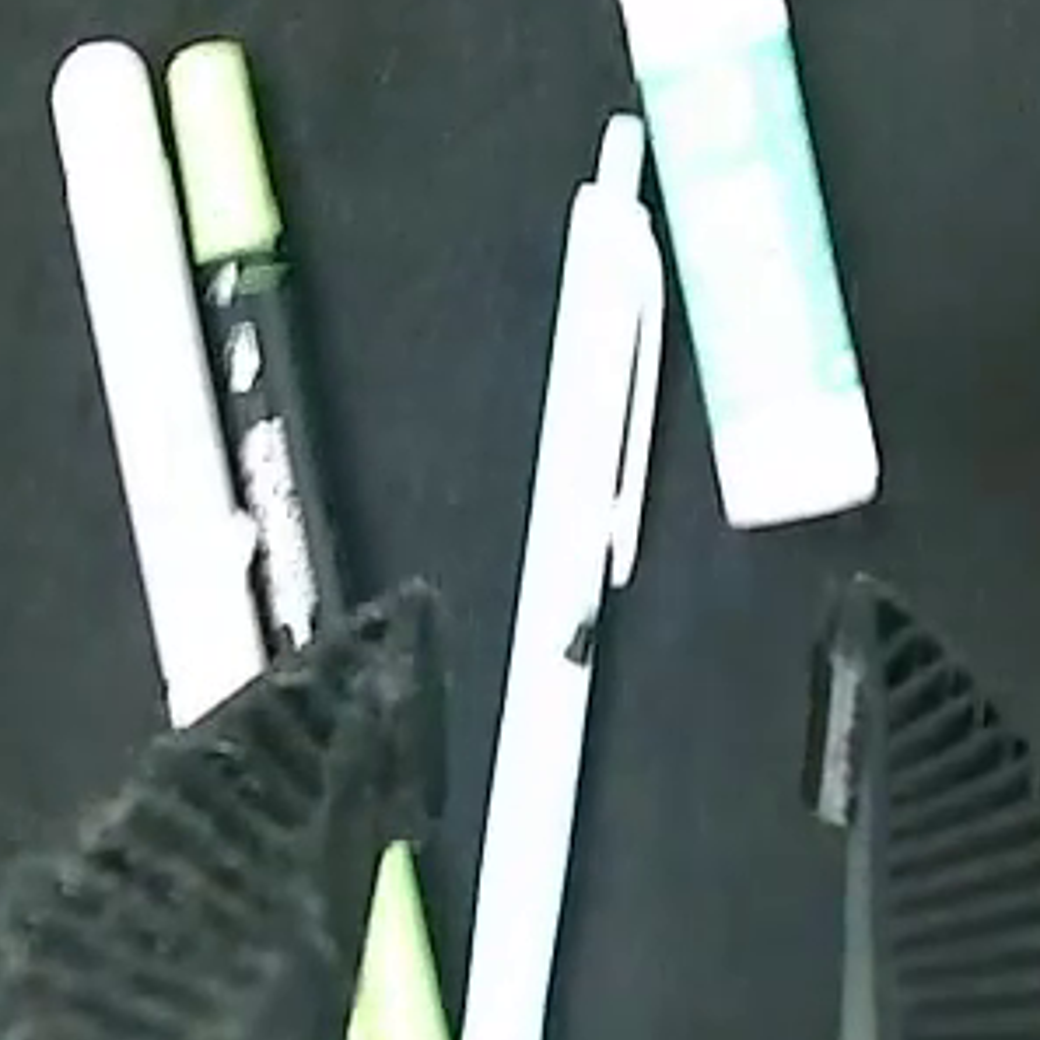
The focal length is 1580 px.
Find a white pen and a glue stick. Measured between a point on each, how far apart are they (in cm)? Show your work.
White pen: at (572, 558), depth ~ 21.7 cm
Glue stick: at (737, 243), depth ~ 20.9 cm
Gap in the image plane ~ 4.7 cm
Depth gap = 21.7 - 20.9 = 0.8 cm
Straight-line distance = sqrt(gap in the image plane**2 + depth gap**2) = sqrt(4.7**2 + 0.8**2) = 4.8 cm
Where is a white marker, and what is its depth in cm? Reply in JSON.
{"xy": [152, 400], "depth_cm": 20.8}
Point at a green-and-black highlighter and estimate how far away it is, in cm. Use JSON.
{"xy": [274, 481], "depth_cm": 21.0}
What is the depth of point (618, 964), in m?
0.223
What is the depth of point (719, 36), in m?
0.207
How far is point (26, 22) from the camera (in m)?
0.211
